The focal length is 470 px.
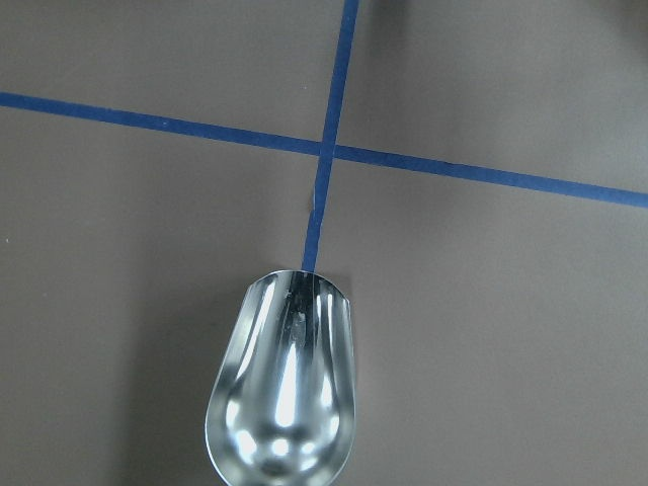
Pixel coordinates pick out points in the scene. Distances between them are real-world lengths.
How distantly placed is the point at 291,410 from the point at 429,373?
0.10 metres

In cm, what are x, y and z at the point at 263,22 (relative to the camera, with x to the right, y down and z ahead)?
(-4.4, -15.6, 33.4)

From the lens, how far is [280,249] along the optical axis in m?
0.34

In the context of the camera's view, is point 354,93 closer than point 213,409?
No

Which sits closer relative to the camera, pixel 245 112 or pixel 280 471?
pixel 280 471

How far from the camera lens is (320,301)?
1.082 feet

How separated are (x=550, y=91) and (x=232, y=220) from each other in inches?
9.71

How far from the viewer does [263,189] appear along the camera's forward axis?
13.28 inches

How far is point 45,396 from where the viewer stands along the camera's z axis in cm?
34.0

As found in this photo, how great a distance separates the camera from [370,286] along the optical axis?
33.9cm

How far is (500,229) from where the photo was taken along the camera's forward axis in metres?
0.34

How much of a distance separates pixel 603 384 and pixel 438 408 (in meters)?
0.12

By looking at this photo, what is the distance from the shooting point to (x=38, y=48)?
33.4cm

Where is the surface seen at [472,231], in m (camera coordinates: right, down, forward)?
(0.106, -0.007, 0.338)

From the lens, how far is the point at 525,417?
0.34 metres

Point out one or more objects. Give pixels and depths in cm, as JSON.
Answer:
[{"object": "metal scoop", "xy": [284, 396], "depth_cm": 31.7}]

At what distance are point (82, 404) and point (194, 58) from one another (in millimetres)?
263

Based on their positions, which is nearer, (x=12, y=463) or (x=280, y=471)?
(x=280, y=471)
